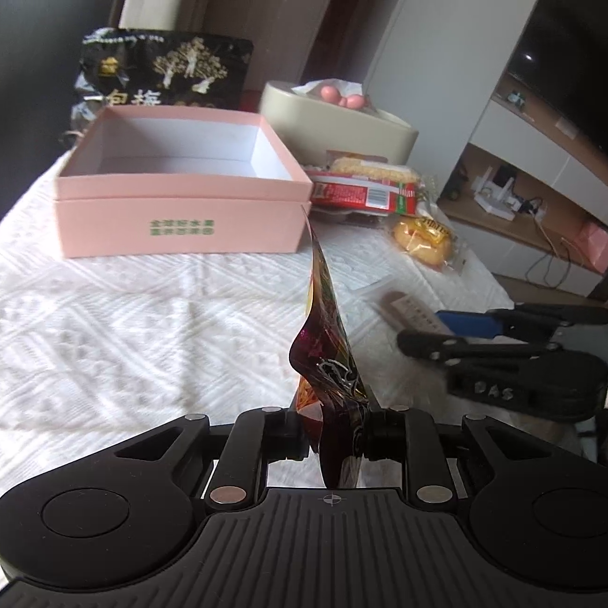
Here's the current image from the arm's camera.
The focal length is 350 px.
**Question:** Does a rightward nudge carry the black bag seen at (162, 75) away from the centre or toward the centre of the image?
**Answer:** toward the centre

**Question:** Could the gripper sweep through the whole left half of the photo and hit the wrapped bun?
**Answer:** no

